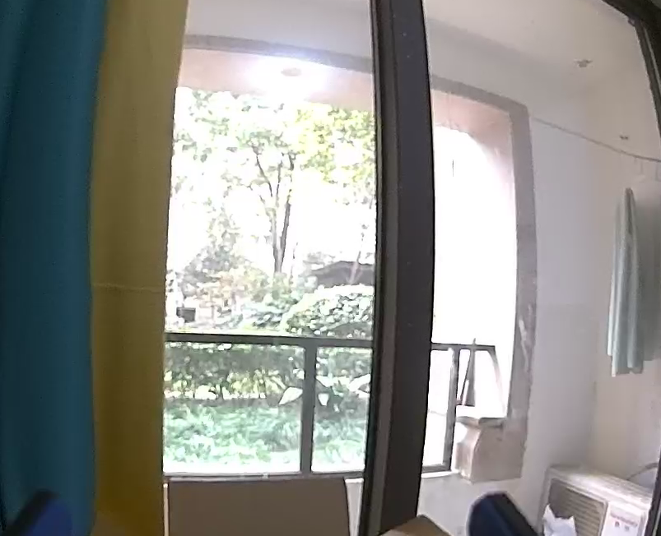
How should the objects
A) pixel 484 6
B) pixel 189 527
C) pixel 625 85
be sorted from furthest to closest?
pixel 625 85
pixel 484 6
pixel 189 527

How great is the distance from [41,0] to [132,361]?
1.435 ft

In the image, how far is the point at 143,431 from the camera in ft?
1.760

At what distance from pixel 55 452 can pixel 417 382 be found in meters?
0.499

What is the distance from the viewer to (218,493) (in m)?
0.637

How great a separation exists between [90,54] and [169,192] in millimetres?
179

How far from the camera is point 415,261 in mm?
735

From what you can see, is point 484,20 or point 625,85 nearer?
point 484,20

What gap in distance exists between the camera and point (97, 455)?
1.671 feet

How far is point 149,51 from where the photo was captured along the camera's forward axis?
49.7cm

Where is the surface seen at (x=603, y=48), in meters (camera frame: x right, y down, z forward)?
(0.718, -0.601, 1.092)

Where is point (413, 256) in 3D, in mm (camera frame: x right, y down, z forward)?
(122, -19, 735)

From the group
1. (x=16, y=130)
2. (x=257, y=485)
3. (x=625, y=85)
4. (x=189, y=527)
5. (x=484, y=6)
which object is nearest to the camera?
(x=16, y=130)

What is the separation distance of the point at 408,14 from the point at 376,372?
1.970ft

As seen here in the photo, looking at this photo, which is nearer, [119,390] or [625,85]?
[119,390]

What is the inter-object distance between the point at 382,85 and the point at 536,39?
19.72 inches

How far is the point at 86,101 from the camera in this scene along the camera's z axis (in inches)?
17.79

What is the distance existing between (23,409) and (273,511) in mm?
376

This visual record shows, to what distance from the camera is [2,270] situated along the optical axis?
1.456 feet

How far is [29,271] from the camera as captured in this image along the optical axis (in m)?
0.446

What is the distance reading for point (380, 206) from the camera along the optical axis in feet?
2.543

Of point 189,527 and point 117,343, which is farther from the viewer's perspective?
point 189,527

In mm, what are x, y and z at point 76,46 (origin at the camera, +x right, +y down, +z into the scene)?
(-249, -243, 442)
